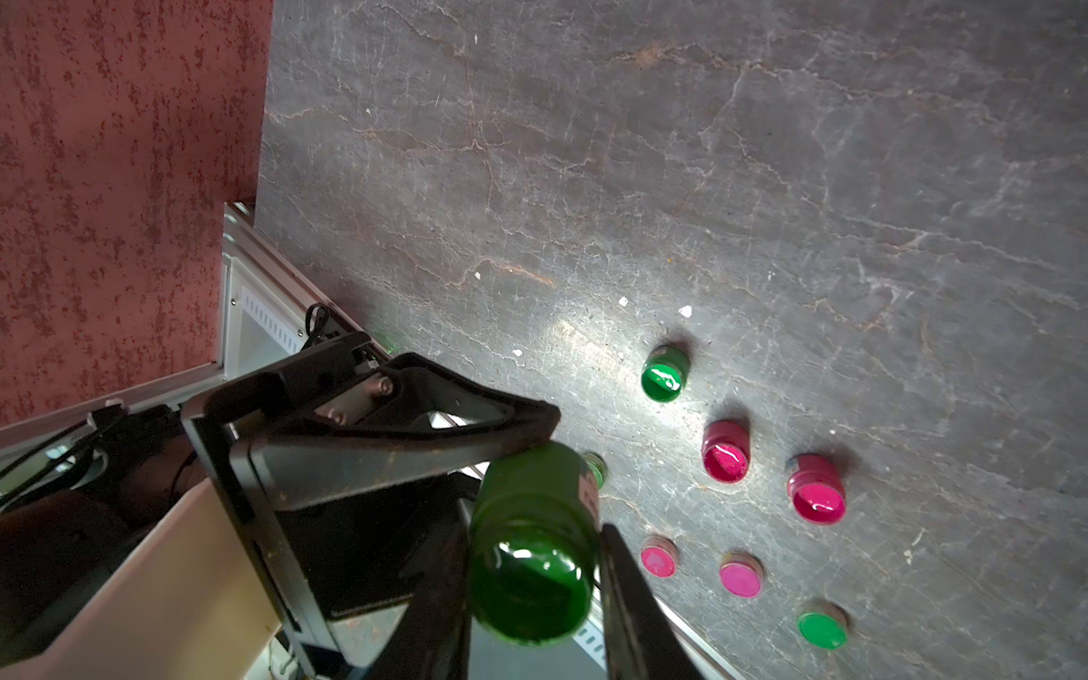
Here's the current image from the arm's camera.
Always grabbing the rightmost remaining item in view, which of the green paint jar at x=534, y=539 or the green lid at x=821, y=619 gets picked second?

The green paint jar

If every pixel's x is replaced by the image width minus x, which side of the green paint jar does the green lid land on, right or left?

Left

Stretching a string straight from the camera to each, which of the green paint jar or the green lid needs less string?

The green paint jar

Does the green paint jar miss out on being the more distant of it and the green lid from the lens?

Yes

